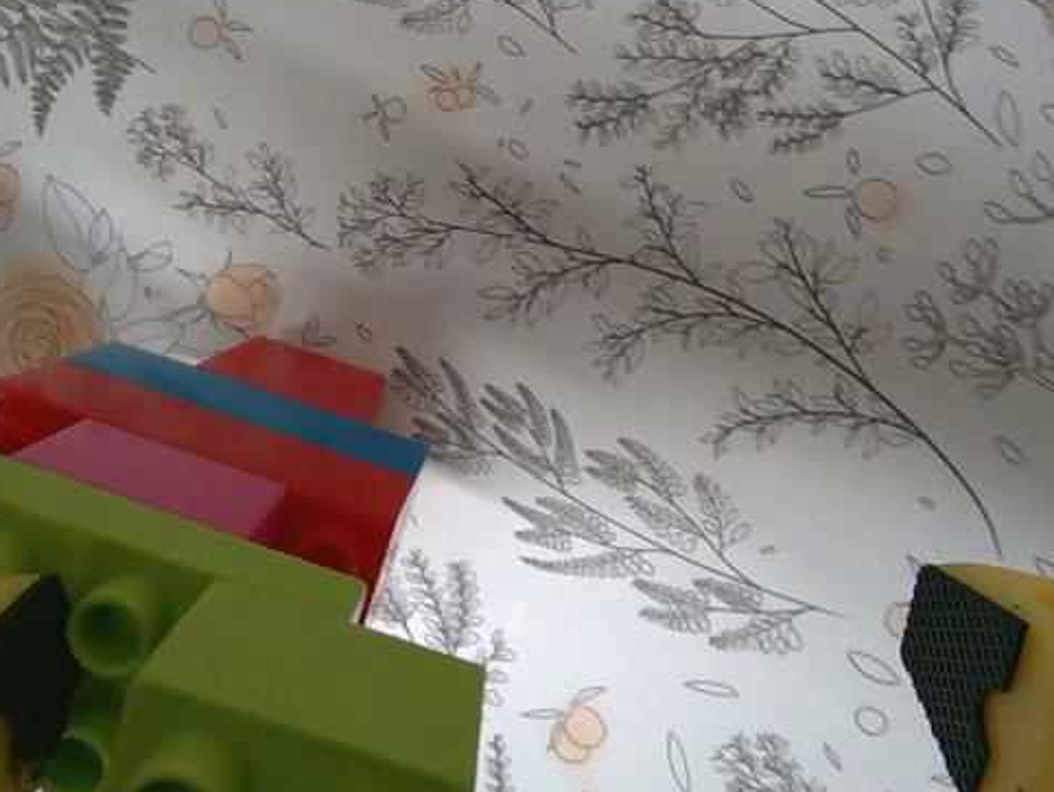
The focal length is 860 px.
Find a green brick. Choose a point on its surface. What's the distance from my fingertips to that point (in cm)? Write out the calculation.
Where the fingertips would meet: at (493, 611), depth ≈ 9.3 cm
Green brick: at (280, 707), depth ≈ 7.2 cm
Forward = object depth - fingertip depth = 7.2 - 9.3 = -2.1 cm
Right of the fingertips ≈ -1.8 cm
Down from the fingertips ≈ 0.0 cm
Total distance = √(forward² + right² + down²) = √((-2.1)² + (-1.8)² + 0.0²) = 2.8 cm
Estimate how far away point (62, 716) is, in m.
0.092
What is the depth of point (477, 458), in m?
0.196
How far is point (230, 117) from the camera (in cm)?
20.7
